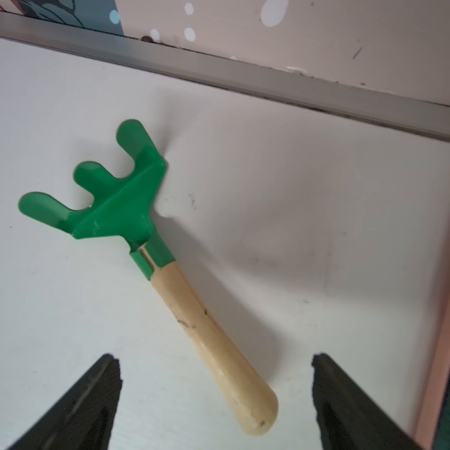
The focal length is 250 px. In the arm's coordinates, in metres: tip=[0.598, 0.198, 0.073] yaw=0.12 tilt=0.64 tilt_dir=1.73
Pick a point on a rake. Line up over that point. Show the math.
Rake: pixel (123, 203)
Where the gripper would land: (212, 345)
Gap right in the image ≈ -0.053 m
Gap up in the image ≈ 0.070 m
Image right, in the arm's axes = (cos(yaw), sin(yaw)) = (cos(0.12), sin(0.12)) = (0.993, 0.120)
Image up, in the arm's axes = (-sin(yaw), cos(yaw)) = (-0.120, 0.993)
Move = gap right × image right + gap up × image up = -0.053 × (0.993, 0.120) + 0.070 × (-0.120, 0.993) = (-0.061, 0.063) m
New position = tip + move = (0.598, 0.198) + (-0.061, 0.063) = (0.537, 0.261) m
Length of the move = √((-0.061)² + 0.063²) = 0.088 m
Lined up before moving (within 0.02 m)? 0.088 ≥ 0.02, so no
